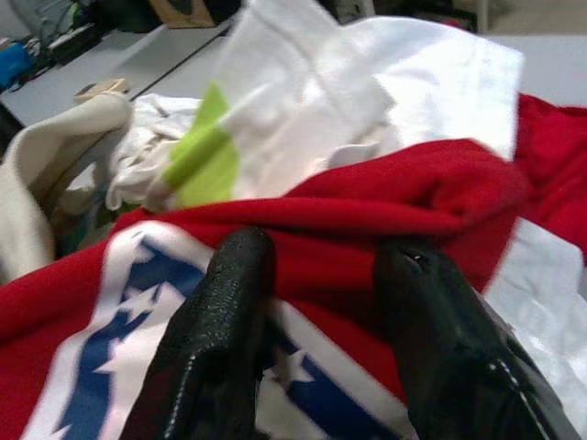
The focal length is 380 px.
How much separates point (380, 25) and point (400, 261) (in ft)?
0.392

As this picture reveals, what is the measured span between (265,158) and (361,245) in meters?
0.062

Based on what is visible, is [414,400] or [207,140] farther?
[207,140]

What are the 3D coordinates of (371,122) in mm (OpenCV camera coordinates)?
(28, -37, 132)

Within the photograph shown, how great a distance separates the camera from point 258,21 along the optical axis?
5.51 inches

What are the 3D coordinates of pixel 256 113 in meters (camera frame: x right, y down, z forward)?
(-0.014, -0.043, 0.142)

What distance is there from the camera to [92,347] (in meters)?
0.112

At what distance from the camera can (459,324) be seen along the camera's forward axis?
0.205 feet

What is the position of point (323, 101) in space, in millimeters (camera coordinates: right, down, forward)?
(11, -45, 134)

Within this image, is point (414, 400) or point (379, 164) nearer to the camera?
point (414, 400)

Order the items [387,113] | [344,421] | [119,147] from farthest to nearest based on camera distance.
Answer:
[119,147] → [387,113] → [344,421]

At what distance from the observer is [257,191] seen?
14.2 cm

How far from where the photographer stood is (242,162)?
5.70 inches

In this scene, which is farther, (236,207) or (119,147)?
(119,147)

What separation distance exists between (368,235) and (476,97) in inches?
3.55

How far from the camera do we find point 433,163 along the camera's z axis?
0.091 metres

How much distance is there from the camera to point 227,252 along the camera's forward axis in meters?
0.085

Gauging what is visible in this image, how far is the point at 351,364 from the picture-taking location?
9.3cm

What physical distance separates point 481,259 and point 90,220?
258 millimetres

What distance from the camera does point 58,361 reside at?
11.3cm

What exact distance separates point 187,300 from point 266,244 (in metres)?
0.028

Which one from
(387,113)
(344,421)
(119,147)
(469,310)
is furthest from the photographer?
(119,147)

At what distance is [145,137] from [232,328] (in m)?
0.241
